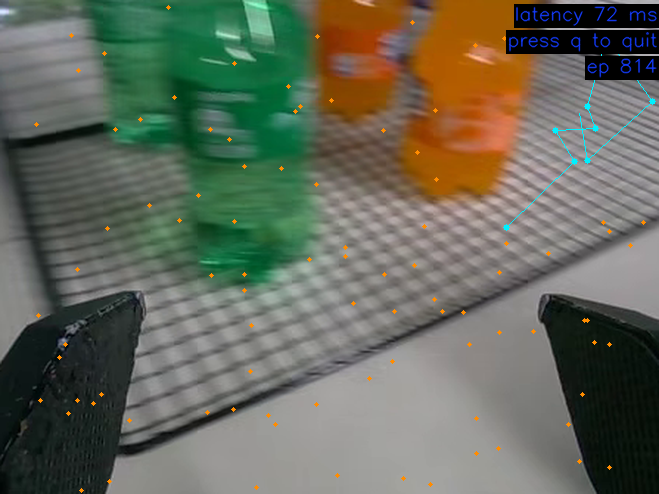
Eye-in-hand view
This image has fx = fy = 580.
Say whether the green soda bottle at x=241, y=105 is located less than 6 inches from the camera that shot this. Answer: No
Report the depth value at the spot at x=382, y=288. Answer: 11.0 inches
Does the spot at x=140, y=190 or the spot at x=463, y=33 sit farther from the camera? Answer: The spot at x=140, y=190
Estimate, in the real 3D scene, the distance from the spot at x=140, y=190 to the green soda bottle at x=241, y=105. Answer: 5.7 inches
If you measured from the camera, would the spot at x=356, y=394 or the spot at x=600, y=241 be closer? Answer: The spot at x=356, y=394
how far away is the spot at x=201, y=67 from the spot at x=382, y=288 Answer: 5.2 inches
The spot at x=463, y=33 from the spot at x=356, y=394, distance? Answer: 7.2 inches
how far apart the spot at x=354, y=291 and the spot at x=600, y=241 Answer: 5.4 inches
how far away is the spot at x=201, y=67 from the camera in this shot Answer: 8.4 inches
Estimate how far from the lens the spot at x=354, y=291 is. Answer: 11.0 inches
